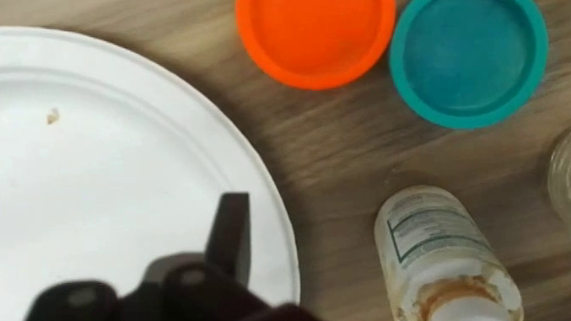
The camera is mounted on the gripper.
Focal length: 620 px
deeper of pixel [181, 46] and pixel [366, 11] ... Pixel [181, 46].
camera proximity pixel [326, 7] vs pixel [531, 258] ... Pixel [326, 7].
sensor-to-pixel [34, 142] distance ... 267 mm.
depth to pixel [507, 182] ... 267 mm.
pixel [175, 6] depth (from camera) ... 249 mm.
straight-line distance pixel [326, 7] to pixel [507, 182] ... 124 mm.
est. distance pixel [34, 142] to pixel [531, 258] ... 224 mm.
